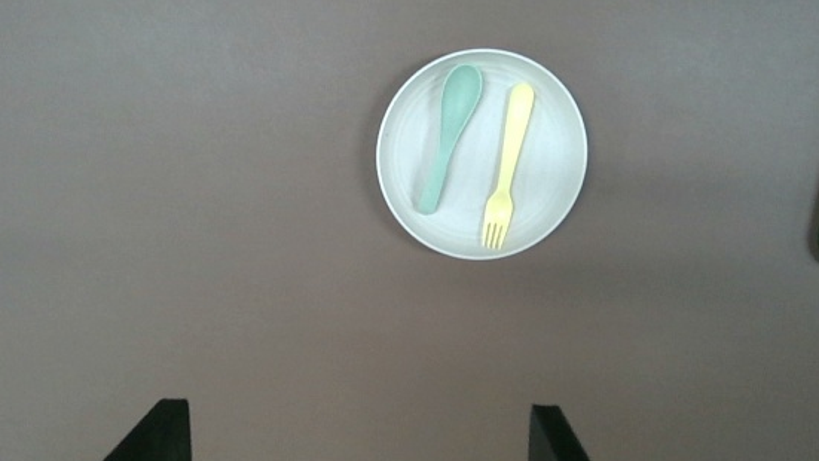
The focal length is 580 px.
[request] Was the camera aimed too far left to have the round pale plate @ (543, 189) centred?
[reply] yes
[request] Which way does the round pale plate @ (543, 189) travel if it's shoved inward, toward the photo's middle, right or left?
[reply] left
